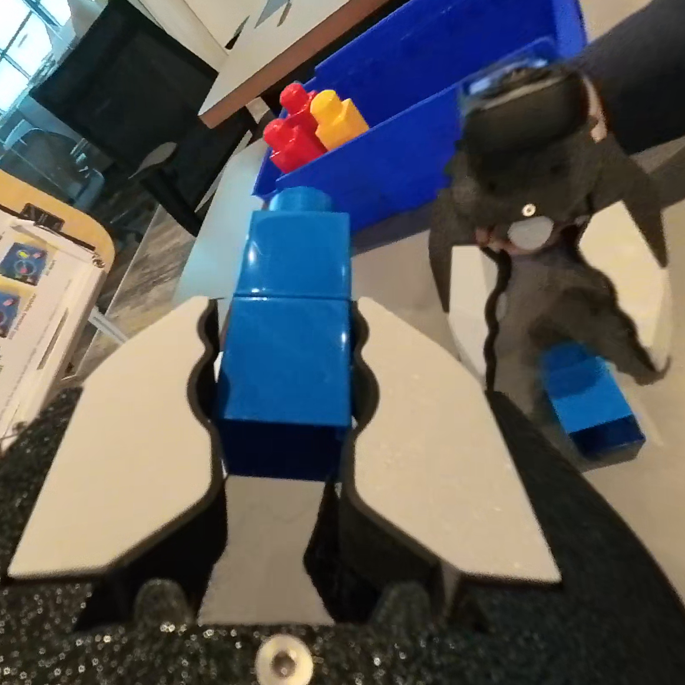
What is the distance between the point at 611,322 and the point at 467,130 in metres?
0.18

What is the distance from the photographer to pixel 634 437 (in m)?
0.27

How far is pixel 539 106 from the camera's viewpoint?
18.8 cm

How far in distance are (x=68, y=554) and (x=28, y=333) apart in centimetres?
41.1

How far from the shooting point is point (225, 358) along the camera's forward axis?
4.34 inches

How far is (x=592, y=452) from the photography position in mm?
281

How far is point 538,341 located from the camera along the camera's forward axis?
0.34 m

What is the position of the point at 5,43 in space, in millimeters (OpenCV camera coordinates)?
(-3272, -2902, 4114)

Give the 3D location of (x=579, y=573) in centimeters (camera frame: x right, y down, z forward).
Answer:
(3.0, 3.0, 6.8)

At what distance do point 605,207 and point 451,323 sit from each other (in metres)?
0.10

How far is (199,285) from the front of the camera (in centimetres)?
67.2

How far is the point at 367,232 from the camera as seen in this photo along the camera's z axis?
50.9 centimetres

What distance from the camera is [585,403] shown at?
26.6cm

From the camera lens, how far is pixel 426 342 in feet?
0.36

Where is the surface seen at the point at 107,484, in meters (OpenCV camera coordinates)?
(-0.037, 0.022, 0.069)
